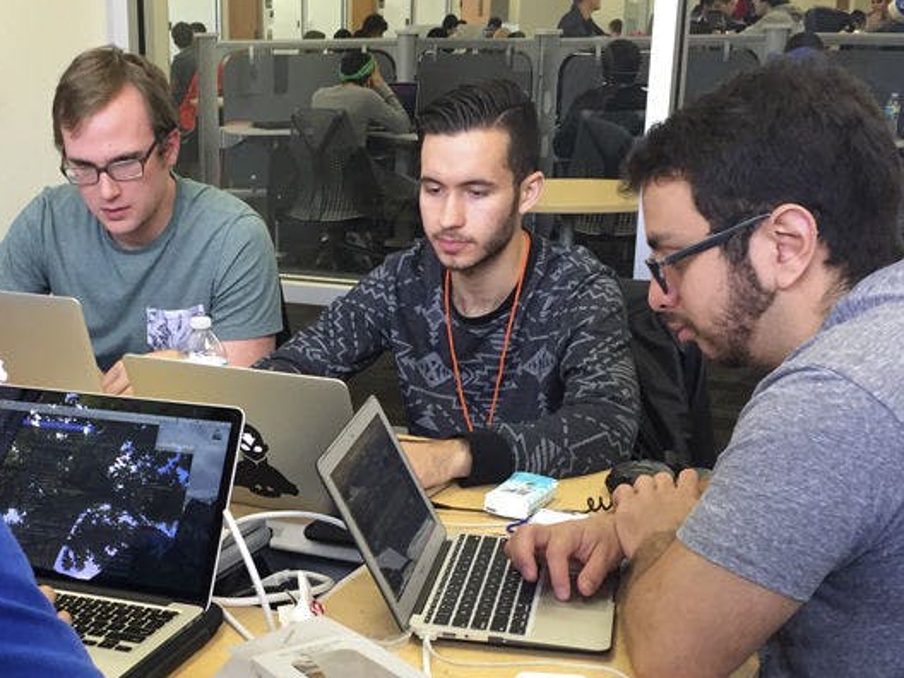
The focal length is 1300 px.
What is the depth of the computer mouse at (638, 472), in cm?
182.2
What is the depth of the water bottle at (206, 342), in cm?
237.5
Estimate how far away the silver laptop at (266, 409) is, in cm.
164.6
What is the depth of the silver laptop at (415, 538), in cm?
143.8
